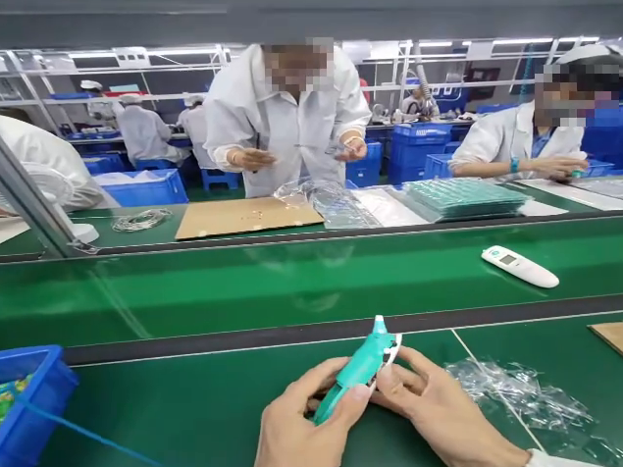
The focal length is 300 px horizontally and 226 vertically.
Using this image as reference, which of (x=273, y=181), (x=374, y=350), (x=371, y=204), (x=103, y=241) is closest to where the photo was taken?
(x=374, y=350)

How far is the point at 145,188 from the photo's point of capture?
1.90 metres

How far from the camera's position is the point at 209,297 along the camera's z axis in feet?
3.85

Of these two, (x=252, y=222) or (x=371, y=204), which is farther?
(x=371, y=204)

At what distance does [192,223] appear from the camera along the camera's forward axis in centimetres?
81.0

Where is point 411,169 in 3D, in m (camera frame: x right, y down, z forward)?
(0.986, -0.823, 3.053)

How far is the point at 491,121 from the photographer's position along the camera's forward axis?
112.0 cm

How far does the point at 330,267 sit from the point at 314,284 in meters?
0.12

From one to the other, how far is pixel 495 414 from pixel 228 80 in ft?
3.38

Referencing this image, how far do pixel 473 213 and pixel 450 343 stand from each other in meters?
0.48

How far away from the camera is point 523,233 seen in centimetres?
121.2

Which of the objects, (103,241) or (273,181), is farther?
(273,181)

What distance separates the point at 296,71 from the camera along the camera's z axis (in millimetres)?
798

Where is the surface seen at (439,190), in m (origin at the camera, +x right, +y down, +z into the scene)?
(0.344, -0.151, 0.828)

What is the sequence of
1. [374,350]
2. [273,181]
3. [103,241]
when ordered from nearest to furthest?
1. [374,350]
2. [103,241]
3. [273,181]

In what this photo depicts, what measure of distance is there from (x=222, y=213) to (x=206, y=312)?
59.0 cm

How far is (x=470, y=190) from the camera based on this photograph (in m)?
0.82

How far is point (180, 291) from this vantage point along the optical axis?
114.5cm

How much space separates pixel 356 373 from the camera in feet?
0.90

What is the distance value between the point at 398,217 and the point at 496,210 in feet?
0.76

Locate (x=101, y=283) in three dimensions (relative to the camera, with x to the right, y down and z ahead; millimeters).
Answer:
(-510, 161, 737)

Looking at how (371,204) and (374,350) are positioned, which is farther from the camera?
(371,204)

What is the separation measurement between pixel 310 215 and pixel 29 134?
818 mm
